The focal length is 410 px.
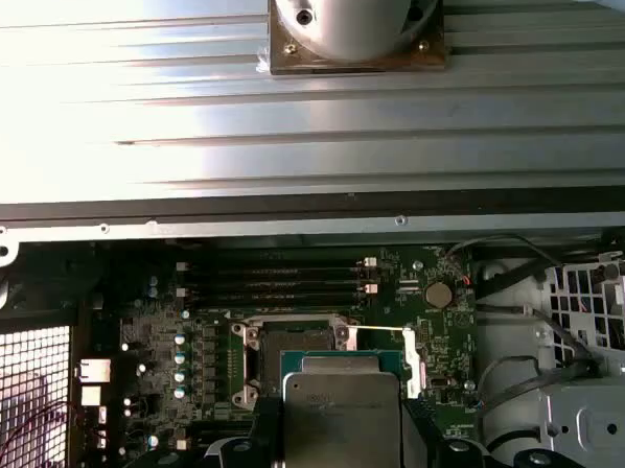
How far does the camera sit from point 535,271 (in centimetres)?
33.4

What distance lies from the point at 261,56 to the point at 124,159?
15.6 centimetres

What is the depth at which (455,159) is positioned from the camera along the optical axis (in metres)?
0.361

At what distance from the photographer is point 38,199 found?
1.221 ft

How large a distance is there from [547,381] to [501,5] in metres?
0.329

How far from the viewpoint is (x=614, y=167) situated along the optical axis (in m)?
0.353

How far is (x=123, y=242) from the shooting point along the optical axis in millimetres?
291

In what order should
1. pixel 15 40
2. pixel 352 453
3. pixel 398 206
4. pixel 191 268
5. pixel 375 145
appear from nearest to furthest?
1. pixel 352 453
2. pixel 398 206
3. pixel 191 268
4. pixel 375 145
5. pixel 15 40

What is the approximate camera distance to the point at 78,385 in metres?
0.300

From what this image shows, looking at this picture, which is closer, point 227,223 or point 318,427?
point 318,427

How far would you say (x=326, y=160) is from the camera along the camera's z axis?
0.366m

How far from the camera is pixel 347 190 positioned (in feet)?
1.185

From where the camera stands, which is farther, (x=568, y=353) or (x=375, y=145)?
(x=375, y=145)

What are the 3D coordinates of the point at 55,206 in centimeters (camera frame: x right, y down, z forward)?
(-12.1, -1.3, 19.2)

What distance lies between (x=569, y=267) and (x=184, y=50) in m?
0.376

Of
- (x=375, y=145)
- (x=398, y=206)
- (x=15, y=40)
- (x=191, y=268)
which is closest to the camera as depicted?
(x=398, y=206)

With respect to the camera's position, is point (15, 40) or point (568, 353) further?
point (15, 40)

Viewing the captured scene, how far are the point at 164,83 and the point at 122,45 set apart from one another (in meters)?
0.058

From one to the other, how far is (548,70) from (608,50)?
5.7 cm

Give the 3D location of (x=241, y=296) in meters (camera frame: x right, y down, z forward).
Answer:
(-0.057, 0.050, 0.334)

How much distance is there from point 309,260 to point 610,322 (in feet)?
0.688

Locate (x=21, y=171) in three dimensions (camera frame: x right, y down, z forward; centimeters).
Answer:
(-26.8, -5.7, 37.6)

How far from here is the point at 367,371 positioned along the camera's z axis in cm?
15.5
